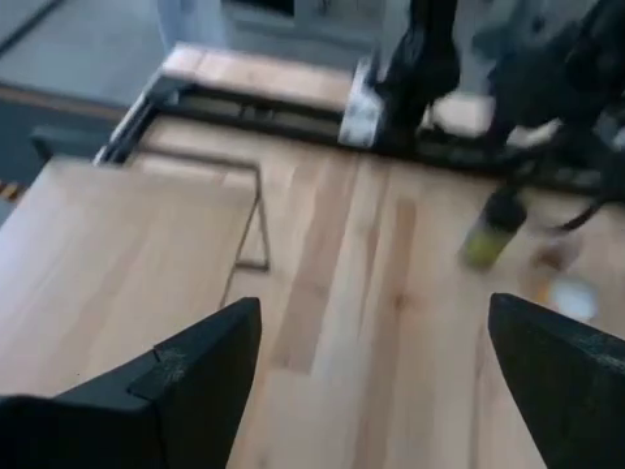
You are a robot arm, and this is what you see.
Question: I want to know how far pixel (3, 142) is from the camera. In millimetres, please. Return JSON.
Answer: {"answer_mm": 1753}

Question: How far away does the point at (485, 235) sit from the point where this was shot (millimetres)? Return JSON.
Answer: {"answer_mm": 466}

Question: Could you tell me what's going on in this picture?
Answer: A blurry view past two dark gripper fingers shows a light wooden surface with a black-capped container on the right, a thin dark wire-like frame on the left, and black equipment along the back.

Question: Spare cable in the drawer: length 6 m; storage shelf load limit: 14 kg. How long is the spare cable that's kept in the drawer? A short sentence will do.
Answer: The spare cable is 6 m long.

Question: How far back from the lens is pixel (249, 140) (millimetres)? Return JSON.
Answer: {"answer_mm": 634}

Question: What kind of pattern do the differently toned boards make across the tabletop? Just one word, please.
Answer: Stripes

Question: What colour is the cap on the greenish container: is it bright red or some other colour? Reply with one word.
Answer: Black

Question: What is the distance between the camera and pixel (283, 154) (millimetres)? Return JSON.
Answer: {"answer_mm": 620}

